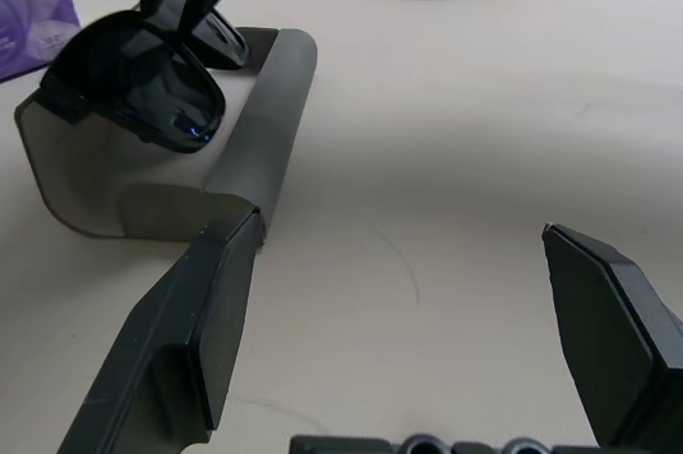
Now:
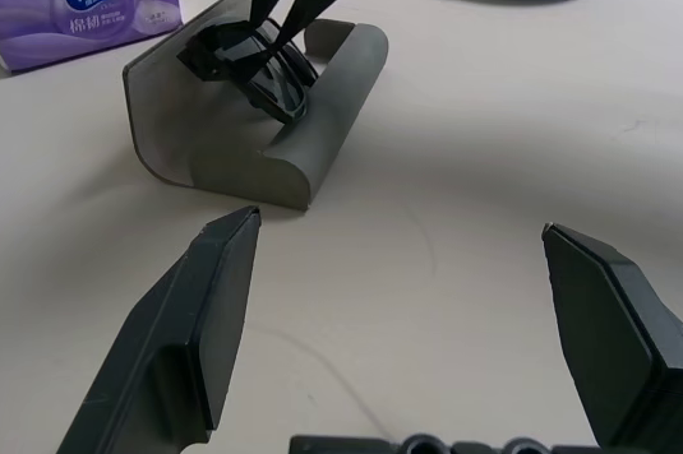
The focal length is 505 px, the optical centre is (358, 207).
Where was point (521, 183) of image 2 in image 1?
[483, 184]
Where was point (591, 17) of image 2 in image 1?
[516, 2]
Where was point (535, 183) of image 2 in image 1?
[497, 182]
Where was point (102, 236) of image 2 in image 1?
[19, 310]
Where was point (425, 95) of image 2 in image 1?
[367, 99]
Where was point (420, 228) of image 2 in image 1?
[388, 249]
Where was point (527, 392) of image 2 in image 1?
[535, 419]
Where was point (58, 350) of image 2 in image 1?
out of view
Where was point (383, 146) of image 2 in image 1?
[332, 160]
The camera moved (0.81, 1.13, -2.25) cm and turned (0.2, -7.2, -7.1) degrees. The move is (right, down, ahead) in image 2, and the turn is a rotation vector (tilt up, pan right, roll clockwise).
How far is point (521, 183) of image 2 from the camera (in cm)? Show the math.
In image 1: (483, 184)
Lens distortion: small
With the camera's turn undone = (483, 184) rotated by (-0.2, 7.2, 7.1) degrees = (555, 205)
Shift in x = 555 - 521 = 34 px
Pixels from centre = 555 - 358 = 197 px
Depth = (focal length × move right - pixels from centre × move ahead) / shift = (505 × 0.81 - 197 × (-2.25)) / 34 = (409.05 - (-443.25)) / 34 = 852.3 / 34 = 25.1 cm
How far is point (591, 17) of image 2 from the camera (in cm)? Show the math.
In image 1: (516, 2)
Lens distortion: small
With the camera's turn undone = (516, 2) rotated by (-0.2, 7.2, 7.1) degrees = (614, 20)
Shift in x = 614 - 591 = 23 px
Pixels from centre = 614 - 358 = 256 px
Depth = (focal length × move right - pixels from centre × move ahead) / shift = (505 × 0.81 - 256 × (-2.25)) / 23 = (409.05 - (-576)) / 23 = 985.05 / 23 = 42.8 cm
